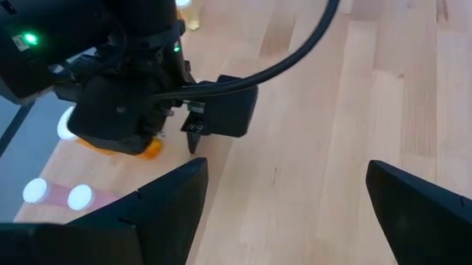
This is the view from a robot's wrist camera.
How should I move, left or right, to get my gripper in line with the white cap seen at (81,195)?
left
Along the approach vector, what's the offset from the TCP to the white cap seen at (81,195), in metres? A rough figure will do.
Still 0.15 m.
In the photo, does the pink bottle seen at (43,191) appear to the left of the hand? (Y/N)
Y.
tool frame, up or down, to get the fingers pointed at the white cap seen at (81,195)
Move down.
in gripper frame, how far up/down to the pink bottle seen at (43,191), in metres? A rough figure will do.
Go 0.12 m down.
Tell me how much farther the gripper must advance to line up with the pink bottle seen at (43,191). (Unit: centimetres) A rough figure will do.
Something like 16 cm.
